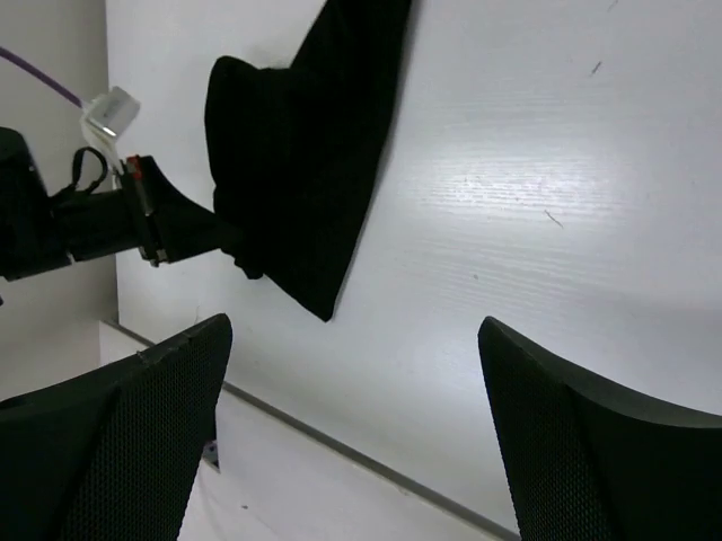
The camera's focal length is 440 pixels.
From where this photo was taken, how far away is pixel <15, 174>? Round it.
12 in
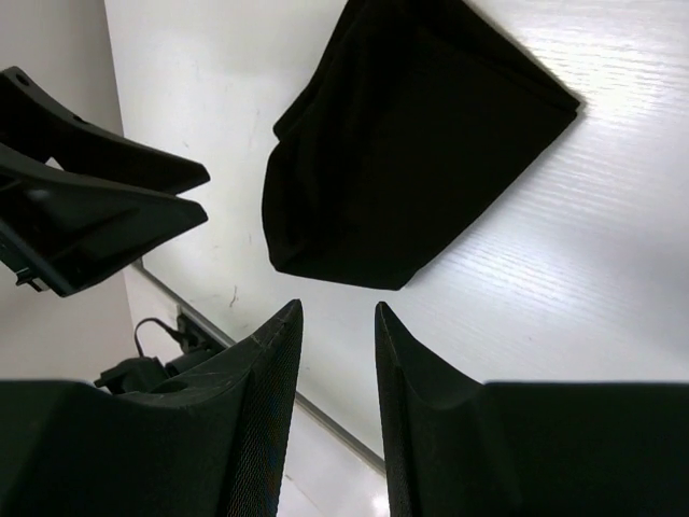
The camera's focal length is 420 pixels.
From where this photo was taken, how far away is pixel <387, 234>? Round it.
12 in
